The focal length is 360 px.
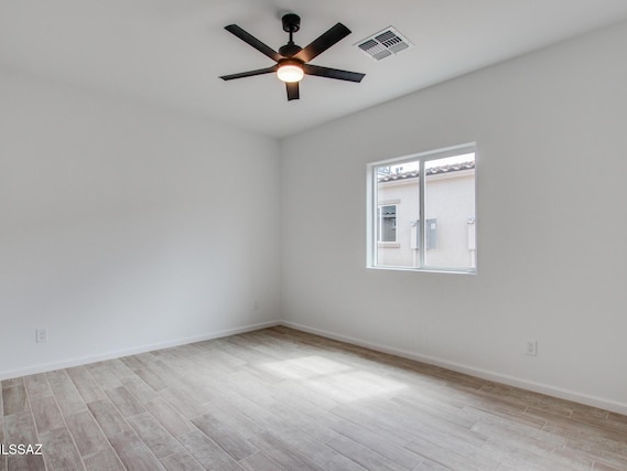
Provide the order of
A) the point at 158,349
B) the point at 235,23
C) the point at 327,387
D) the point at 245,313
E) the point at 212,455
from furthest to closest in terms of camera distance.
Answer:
the point at 245,313
the point at 158,349
the point at 327,387
the point at 235,23
the point at 212,455

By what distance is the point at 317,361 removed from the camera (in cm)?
377

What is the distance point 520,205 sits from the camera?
123 inches

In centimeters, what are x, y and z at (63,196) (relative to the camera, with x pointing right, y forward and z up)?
(-248, 347, 38)

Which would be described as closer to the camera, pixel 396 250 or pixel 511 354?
pixel 511 354

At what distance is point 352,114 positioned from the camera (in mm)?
4442

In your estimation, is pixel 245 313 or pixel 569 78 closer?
pixel 569 78

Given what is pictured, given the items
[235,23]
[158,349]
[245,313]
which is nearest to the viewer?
[235,23]

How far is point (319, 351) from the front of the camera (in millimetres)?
4107

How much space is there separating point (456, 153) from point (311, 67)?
180 cm

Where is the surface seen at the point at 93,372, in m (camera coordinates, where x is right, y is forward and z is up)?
(-2.11, 3.35, -1.31)

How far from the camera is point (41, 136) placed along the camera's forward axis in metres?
3.34

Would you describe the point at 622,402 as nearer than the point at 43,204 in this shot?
Yes

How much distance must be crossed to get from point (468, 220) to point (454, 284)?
0.64m

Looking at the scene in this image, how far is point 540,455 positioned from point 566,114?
8.04 feet

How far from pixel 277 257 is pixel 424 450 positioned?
3568mm

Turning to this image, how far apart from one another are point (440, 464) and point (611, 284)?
1.87m

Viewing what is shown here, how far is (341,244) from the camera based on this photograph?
459 cm

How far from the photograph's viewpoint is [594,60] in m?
2.80

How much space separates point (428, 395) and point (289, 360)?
146 centimetres

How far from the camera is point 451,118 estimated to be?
356 cm

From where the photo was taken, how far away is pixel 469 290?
11.3 ft

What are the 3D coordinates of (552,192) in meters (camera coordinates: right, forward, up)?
(1.92, 2.98, 0.34)
